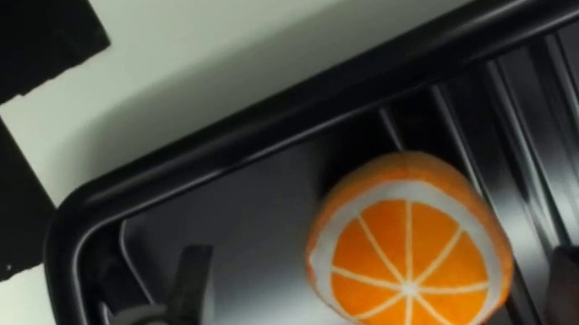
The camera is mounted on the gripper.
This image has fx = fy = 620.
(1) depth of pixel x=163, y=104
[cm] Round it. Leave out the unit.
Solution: 21
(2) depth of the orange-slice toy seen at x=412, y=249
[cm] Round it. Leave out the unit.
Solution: 17
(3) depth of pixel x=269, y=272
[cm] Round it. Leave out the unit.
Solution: 22
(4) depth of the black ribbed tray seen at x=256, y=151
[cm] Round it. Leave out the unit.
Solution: 18
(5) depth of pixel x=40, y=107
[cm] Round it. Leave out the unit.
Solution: 21
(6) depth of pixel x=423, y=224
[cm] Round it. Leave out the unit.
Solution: 17
